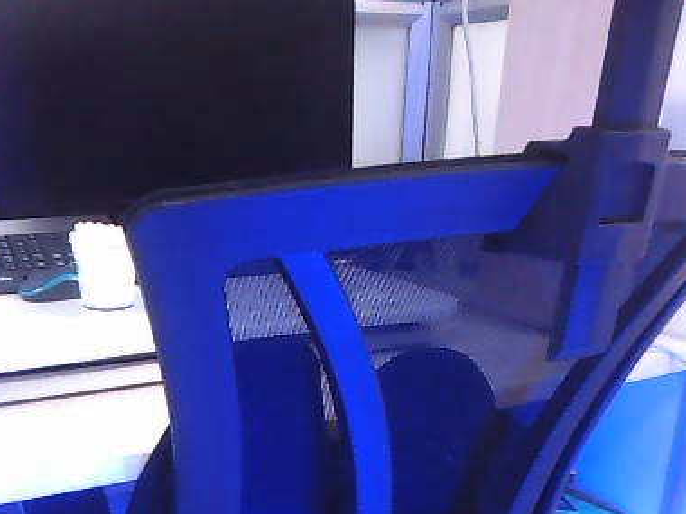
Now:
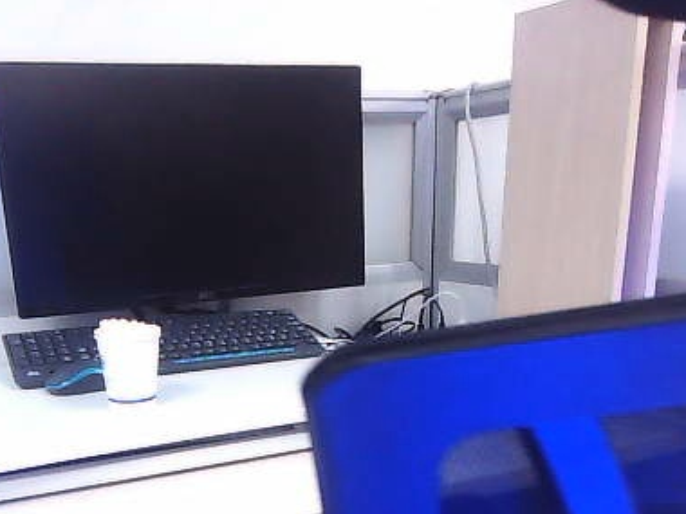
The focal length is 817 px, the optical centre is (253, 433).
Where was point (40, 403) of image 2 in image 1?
[13, 309]
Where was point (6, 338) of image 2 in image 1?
out of view
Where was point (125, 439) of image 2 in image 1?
[100, 347]
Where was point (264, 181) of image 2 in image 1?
[250, 81]
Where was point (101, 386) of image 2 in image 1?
[76, 293]
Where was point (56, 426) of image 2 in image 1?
[29, 333]
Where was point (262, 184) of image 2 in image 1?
[248, 85]
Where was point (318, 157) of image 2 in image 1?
[307, 58]
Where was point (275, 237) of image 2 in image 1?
[260, 143]
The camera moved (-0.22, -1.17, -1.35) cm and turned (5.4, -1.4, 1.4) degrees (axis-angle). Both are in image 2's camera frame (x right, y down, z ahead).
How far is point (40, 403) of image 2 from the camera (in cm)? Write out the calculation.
In image 1: (13, 309)
Lens distortion: small
With the camera's turn undone = (13, 309) rotated by (-5.4, 1.4, -1.4) degrees = (35, 393)
Parallax in y = 393 - 403 = -10 px
Pixels from centre = 393 - 433 = -40 px
Depth = (focal length × move down - pixels from centre × move ahead) / parallax = (817 × (-1.17) - (-40) × (-1.35)) / (-10) = (-955.89 - 54) / (-10) = -1009.89 / (-10) = 101.0 cm
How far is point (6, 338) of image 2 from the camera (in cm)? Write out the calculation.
In image 1: out of view, so can't triangulate
Depth by eye ≈ 119.1 cm
